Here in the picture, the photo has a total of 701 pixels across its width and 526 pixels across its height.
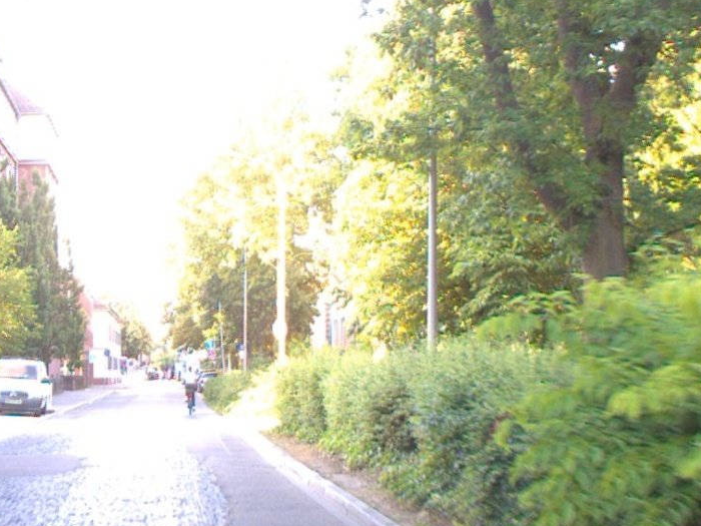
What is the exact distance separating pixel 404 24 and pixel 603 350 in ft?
52.0

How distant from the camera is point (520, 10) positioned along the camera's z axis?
82.6 ft

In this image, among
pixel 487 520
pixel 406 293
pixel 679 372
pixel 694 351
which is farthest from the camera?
pixel 406 293

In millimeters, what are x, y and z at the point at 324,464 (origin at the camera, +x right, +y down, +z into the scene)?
(-459, 3367, 28344)

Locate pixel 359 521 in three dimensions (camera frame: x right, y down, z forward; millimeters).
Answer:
(92, 2693, 17606)

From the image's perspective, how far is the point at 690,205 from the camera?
82.1 ft

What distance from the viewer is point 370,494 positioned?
816 inches

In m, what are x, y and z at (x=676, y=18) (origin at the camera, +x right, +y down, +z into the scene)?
(4.64, -3.32, 23.79)

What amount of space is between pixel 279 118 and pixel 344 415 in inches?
1759

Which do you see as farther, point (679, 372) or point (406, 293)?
point (406, 293)

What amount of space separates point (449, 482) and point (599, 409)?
7.24 m

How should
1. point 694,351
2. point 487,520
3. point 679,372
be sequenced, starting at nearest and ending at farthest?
point 694,351 < point 679,372 < point 487,520

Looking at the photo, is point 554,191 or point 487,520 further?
point 554,191

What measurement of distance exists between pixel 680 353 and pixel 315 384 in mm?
25987

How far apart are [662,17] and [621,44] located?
1988mm

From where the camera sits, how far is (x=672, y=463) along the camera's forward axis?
8142 mm

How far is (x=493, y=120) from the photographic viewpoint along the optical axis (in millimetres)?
24602

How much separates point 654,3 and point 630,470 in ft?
52.5

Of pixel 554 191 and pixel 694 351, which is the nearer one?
pixel 694 351

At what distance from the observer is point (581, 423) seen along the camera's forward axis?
998cm

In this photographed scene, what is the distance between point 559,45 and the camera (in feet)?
90.4

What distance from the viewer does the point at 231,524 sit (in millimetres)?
17507

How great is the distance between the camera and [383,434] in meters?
23.1
